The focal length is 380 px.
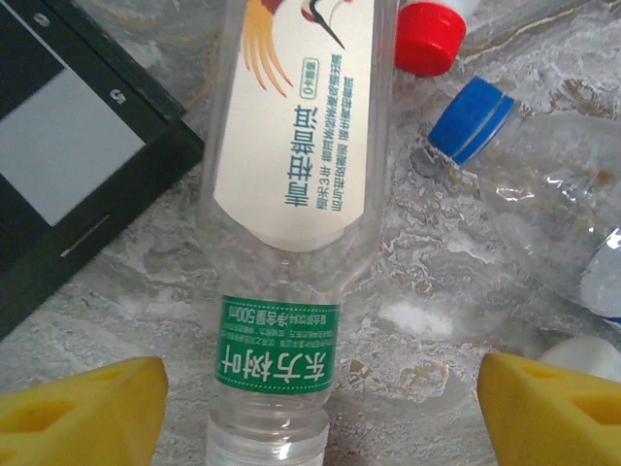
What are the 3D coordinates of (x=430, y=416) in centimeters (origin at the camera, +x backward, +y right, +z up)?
(-16.2, 4.9, -7.8)

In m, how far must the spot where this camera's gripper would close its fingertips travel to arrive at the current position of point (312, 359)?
0.025

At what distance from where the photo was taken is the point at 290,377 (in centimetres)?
11.4

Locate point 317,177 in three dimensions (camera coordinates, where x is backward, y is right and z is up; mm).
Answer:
(-111, 1, 16)

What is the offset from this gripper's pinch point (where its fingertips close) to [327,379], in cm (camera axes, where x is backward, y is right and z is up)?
(-3.0, 0.3, -1.2)

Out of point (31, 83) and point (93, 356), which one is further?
point (93, 356)

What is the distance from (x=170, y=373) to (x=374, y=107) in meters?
0.132

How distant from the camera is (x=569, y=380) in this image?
0.073 meters

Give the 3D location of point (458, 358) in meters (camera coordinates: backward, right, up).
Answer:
(-0.166, 0.063, -0.055)

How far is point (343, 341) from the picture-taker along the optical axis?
165 millimetres

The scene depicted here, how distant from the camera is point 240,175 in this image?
11.0cm

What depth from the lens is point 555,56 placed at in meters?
0.188

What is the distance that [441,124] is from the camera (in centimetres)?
14.3

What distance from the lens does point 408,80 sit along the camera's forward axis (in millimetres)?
182

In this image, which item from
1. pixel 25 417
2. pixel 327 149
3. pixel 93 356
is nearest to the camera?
pixel 25 417

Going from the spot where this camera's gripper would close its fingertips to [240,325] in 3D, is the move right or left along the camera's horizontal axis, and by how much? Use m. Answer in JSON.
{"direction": "left", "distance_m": 0.025}

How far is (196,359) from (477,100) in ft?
0.495

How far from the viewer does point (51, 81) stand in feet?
0.432

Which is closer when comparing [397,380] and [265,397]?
[265,397]

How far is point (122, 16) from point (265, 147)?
0.427 ft

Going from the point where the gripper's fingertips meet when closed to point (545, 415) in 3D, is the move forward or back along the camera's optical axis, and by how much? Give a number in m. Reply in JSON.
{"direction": "back", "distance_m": 0.026}

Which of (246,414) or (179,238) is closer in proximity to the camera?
(246,414)

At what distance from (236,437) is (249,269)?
0.165 feet

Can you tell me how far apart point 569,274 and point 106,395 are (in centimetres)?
16.4

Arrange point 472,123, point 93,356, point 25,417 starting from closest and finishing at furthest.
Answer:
point 25,417, point 472,123, point 93,356

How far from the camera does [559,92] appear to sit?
18.6 cm

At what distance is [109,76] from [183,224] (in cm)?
6.4
